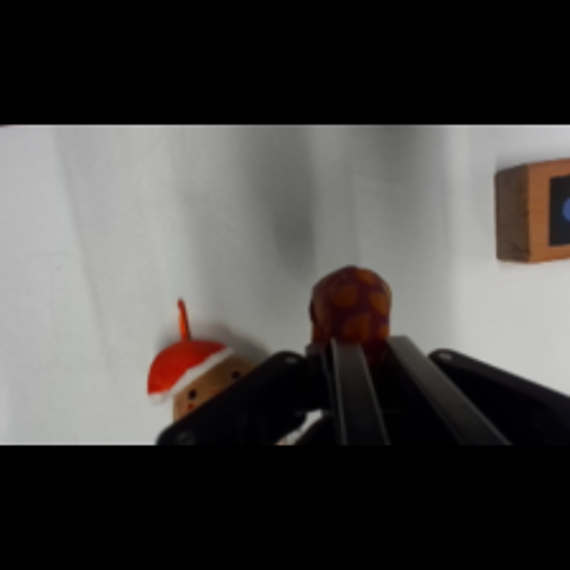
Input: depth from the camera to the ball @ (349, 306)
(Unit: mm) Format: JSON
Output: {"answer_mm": 126}
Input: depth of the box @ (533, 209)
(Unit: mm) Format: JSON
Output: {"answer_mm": 271}
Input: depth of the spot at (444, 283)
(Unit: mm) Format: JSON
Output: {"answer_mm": 315}
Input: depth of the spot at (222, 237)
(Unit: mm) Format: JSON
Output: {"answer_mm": 298}
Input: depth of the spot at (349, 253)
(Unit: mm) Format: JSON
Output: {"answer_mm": 306}
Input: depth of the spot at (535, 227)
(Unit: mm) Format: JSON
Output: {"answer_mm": 273}
